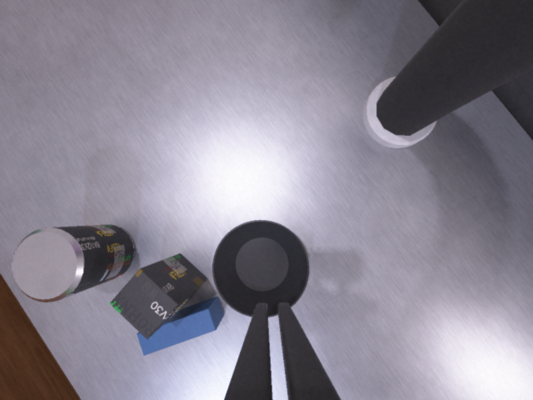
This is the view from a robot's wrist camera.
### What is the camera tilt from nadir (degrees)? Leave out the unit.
4

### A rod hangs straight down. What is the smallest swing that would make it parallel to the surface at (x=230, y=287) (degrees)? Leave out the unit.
36

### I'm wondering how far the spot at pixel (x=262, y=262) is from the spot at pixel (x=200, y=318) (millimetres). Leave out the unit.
101

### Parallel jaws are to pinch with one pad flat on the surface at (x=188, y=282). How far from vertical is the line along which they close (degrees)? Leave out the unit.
90

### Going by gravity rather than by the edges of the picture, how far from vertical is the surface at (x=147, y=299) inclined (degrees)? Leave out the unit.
90

